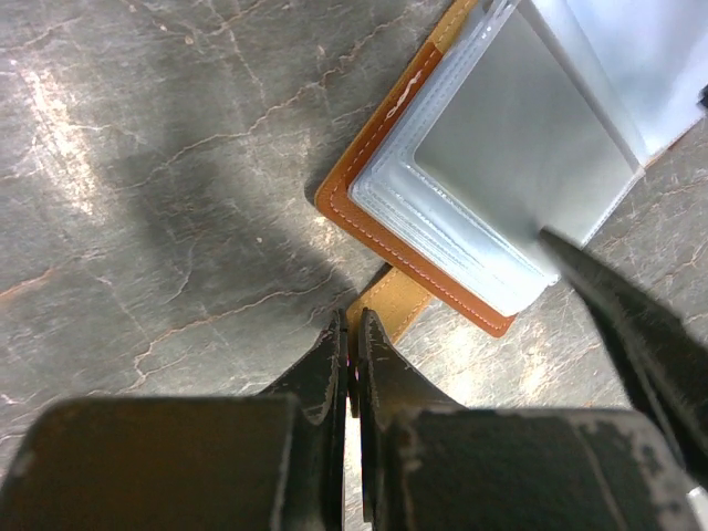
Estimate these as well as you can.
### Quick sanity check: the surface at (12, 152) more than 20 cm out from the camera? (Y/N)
N.

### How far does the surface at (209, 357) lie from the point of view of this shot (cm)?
13.8 cm.

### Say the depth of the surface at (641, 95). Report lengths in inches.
5.8 in.

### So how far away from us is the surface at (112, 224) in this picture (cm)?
11.2 cm.

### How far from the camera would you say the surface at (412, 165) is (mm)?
130 mm.

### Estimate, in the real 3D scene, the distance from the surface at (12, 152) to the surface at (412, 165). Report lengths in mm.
100 mm.

